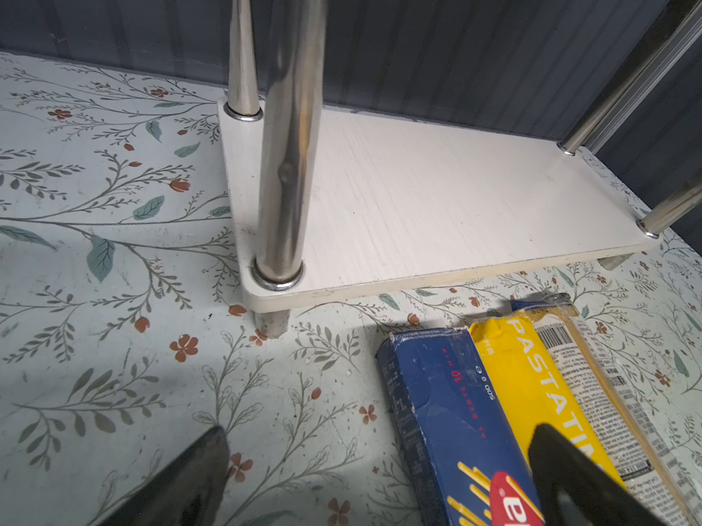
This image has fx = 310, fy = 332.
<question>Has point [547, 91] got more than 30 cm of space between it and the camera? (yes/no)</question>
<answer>yes</answer>
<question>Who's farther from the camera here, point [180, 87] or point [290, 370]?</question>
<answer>Point [180, 87] is the farther one.</answer>
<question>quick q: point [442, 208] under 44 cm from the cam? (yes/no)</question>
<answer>yes</answer>
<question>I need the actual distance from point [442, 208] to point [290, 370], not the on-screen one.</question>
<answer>17.7 cm</answer>
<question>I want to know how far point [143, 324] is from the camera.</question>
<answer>Somewhere near 21.6 cm.</answer>
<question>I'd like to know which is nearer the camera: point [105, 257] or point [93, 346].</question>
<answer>Point [93, 346].</answer>
